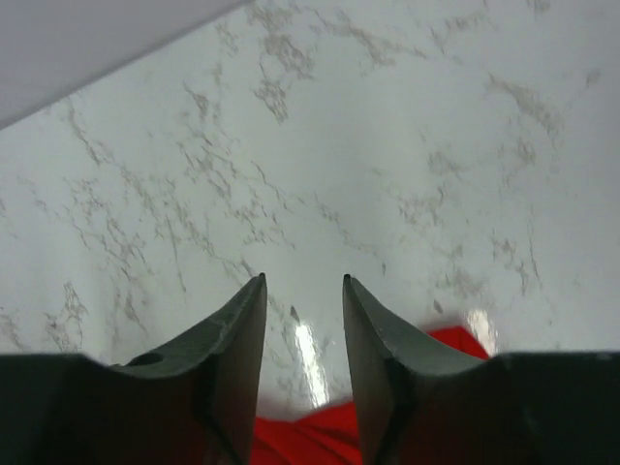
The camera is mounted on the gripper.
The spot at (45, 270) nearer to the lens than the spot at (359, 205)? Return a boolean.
false

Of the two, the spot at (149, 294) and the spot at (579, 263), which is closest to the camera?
spot at (579, 263)

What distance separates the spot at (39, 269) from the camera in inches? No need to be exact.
18

